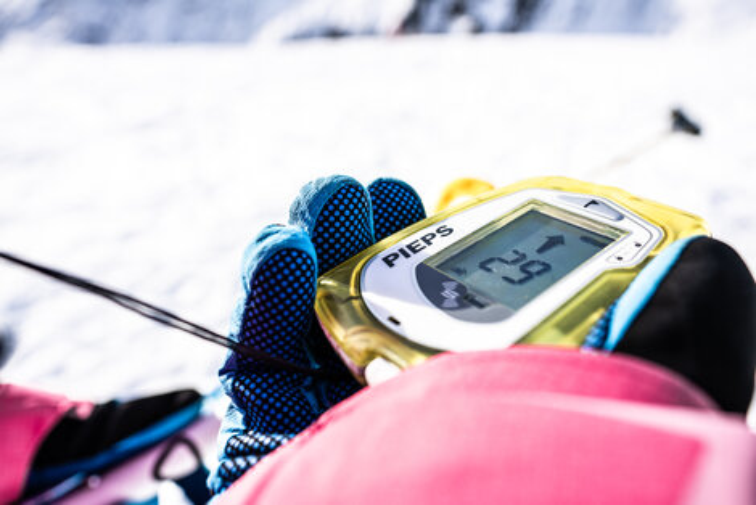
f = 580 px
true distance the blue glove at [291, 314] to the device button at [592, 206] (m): 0.10
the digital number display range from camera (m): 0.17
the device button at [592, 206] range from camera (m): 0.19
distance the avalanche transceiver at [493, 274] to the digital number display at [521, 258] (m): 0.01
